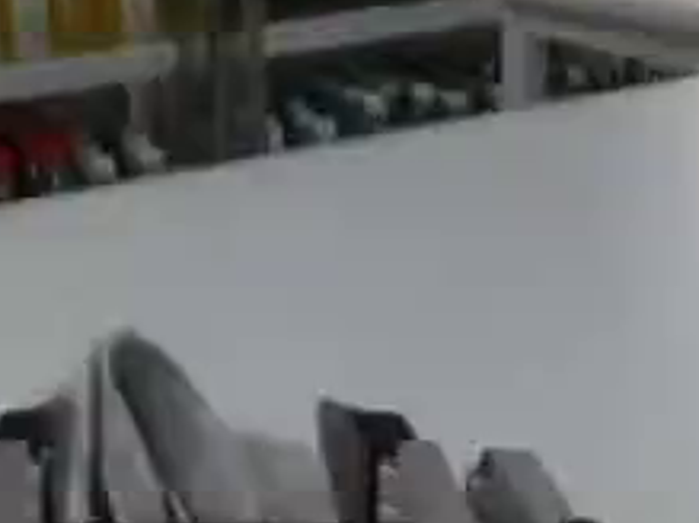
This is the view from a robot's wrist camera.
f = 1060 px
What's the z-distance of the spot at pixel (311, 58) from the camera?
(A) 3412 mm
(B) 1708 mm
B

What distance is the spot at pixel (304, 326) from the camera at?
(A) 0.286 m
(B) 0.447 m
B

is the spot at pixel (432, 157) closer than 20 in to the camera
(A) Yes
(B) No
B

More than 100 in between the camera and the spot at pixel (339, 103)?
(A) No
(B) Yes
A

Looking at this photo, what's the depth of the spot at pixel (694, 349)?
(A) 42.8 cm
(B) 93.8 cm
A

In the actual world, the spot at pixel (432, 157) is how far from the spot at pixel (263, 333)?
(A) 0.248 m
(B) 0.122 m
A

